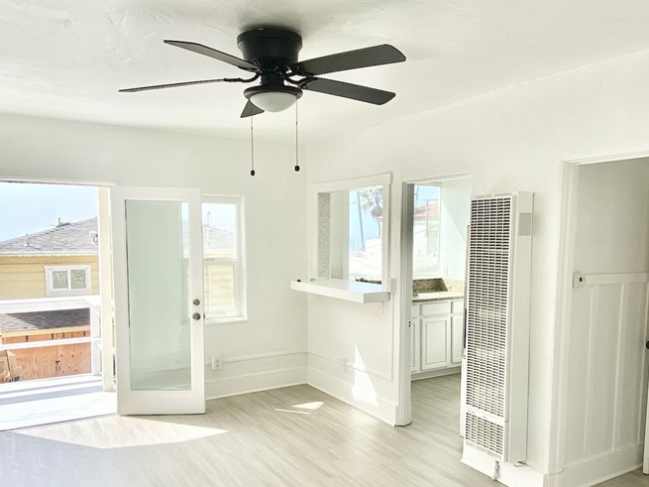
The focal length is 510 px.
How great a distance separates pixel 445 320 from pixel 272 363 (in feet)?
6.82

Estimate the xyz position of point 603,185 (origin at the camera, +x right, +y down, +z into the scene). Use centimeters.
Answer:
(177, -36, 319)

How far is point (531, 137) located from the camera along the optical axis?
3.21 metres

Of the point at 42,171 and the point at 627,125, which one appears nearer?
the point at 627,125

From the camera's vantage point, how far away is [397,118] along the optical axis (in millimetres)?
4424

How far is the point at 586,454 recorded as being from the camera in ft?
10.5

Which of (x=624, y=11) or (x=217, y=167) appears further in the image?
(x=217, y=167)

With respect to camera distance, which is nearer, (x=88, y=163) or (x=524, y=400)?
(x=524, y=400)

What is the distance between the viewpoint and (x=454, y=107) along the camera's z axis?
3827 millimetres

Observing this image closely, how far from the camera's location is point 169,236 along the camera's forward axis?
503 cm

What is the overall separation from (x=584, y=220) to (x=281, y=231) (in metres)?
3.32

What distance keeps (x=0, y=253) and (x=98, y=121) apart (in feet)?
17.9

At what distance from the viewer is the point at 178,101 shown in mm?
3941

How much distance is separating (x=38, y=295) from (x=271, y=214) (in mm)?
5525

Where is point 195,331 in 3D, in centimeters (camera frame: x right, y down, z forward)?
(-121, 85, 492)

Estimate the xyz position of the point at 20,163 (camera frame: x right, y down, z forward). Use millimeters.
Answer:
(-2493, -636, 4514)

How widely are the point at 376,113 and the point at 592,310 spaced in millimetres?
2223

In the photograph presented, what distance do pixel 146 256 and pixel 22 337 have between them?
18.2ft

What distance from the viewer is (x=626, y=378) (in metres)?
3.38

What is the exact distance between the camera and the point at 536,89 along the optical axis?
3176 millimetres

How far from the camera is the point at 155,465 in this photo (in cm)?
367

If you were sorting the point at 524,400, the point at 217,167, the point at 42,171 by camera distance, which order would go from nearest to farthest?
the point at 524,400, the point at 42,171, the point at 217,167

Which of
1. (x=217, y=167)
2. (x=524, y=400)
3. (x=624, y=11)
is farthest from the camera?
(x=217, y=167)
